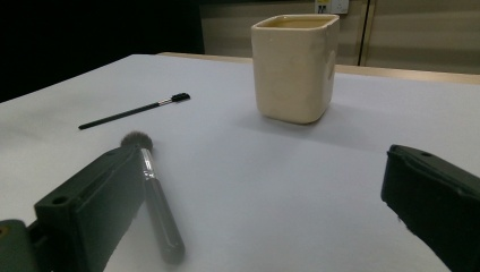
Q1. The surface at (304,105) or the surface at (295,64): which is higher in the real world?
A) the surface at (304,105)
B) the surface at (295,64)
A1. B) the surface at (295,64)

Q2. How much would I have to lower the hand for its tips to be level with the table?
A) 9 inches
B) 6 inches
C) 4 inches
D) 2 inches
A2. C) 4 inches

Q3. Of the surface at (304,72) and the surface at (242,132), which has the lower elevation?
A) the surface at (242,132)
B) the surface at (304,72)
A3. A) the surface at (242,132)

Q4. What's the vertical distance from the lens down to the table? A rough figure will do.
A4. 6 inches

